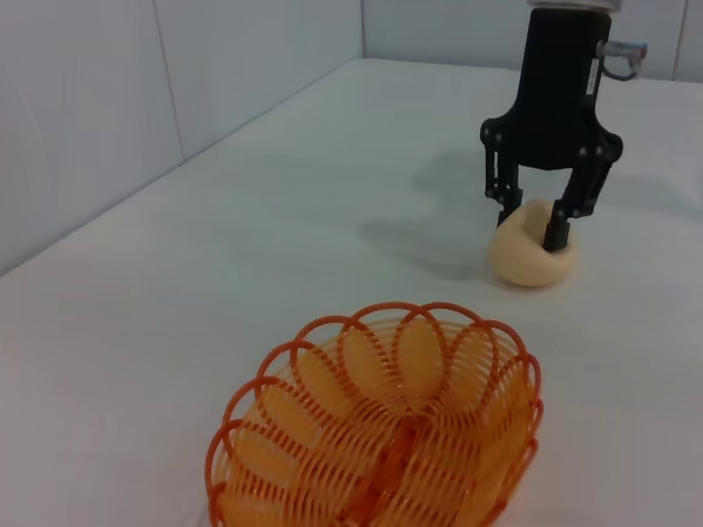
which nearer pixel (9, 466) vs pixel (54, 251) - Pixel (9, 466).
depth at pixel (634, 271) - 492 mm.
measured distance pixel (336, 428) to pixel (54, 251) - 299 mm.
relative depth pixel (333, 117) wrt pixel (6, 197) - 258 mm.
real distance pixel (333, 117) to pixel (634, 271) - 379 mm.
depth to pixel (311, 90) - 840 mm.
